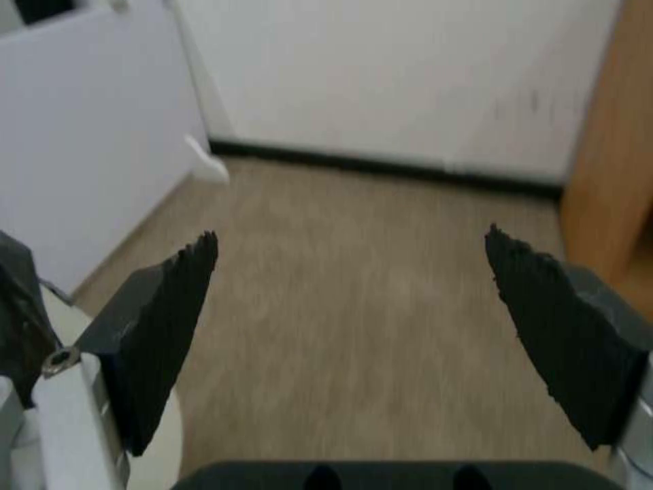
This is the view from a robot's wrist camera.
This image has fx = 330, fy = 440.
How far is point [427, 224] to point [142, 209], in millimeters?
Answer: Close to 818 mm.
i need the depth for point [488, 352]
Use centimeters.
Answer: 64.9 cm from the camera.
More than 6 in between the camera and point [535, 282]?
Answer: No
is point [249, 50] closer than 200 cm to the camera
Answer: Yes
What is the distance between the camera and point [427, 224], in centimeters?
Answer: The camera is 90.7 cm from point [427, 224].
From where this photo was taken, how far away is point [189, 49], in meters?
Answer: About 1.082 m from the camera.
